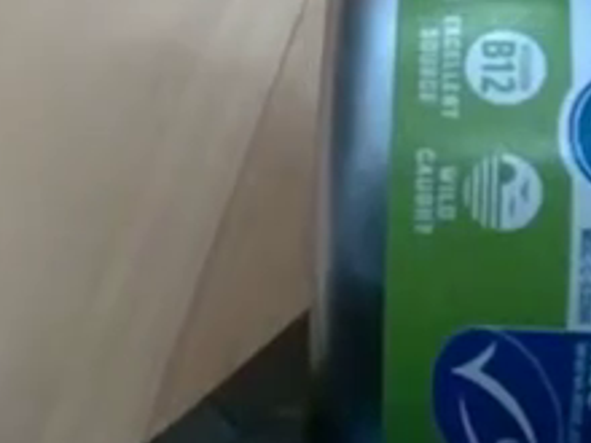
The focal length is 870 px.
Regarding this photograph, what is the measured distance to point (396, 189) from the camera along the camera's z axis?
0.066 metres

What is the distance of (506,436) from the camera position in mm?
67

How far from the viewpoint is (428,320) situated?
0.066 m

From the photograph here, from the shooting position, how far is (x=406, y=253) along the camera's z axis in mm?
66

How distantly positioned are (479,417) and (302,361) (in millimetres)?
23

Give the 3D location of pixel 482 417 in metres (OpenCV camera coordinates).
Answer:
(0.014, 0.015, 0.067)

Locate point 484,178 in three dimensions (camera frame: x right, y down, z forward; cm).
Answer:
(1.4, -0.3, 6.5)

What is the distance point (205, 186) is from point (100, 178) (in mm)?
16

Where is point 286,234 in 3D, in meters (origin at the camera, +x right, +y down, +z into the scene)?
(-0.001, 0.002, 0.129)

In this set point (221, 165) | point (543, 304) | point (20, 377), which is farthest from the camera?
point (221, 165)

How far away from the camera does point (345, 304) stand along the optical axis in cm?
6.8

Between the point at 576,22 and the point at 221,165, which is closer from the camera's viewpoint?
the point at 576,22

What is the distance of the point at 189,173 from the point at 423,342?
6.0 centimetres

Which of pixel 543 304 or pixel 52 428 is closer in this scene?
pixel 543 304

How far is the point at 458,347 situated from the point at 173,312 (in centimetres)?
5.6

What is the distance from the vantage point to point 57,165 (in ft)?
0.353

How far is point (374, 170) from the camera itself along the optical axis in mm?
67

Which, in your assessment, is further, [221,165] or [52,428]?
[221,165]

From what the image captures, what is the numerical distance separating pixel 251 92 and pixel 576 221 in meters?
0.073

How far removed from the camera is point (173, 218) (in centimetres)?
11.7

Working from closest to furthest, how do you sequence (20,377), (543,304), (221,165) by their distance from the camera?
(543,304) < (20,377) < (221,165)

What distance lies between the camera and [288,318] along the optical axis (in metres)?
0.127

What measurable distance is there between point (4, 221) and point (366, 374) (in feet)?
0.173
